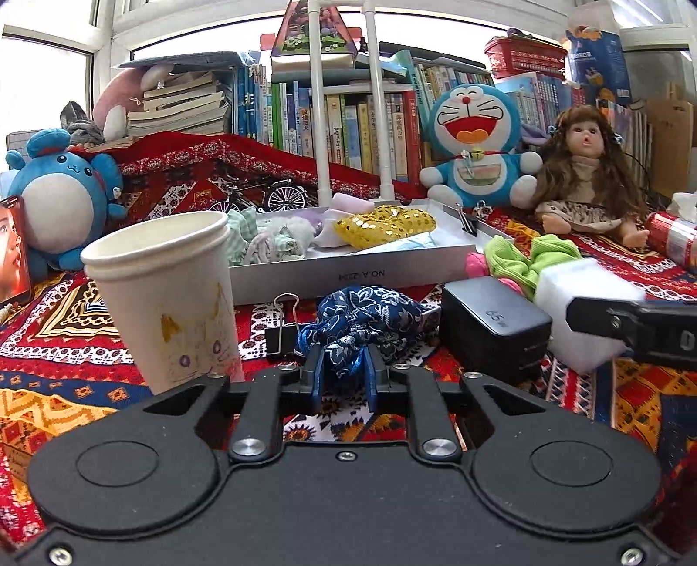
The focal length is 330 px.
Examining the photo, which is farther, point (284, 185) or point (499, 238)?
point (284, 185)

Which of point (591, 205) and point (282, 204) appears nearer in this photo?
point (591, 205)

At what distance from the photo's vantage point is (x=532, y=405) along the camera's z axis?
0.074 m

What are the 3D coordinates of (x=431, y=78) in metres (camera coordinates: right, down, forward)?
(0.180, -0.418, 0.585)

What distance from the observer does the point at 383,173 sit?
54.4cm

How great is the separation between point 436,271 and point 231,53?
470 mm

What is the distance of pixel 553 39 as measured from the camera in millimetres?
644

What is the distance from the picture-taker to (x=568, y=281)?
161 mm

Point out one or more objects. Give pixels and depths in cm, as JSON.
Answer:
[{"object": "doll", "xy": [584, 174], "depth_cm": 39.1}, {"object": "green scrunchie", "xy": [532, 257], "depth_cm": 21.1}, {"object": "dark blue floral cloth pouch", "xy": [370, 322], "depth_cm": 15.6}, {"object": "paper cup", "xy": [170, 301], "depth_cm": 11.5}, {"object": "gold sequin pouch", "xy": [386, 227], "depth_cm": 33.2}, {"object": "shallow grey box", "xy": [349, 270], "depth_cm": 25.7}]

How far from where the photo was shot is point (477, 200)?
1.690 ft

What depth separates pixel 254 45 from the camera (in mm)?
643

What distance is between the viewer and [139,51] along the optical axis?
0.593 metres

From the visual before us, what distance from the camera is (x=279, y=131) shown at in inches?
21.67

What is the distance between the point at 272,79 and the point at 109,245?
51.3 cm

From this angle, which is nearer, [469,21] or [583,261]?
[583,261]

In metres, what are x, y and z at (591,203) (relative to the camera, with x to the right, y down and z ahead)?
(0.376, -0.108, 0.386)

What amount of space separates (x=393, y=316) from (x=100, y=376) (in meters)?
0.199

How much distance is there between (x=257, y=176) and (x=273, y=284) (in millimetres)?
348
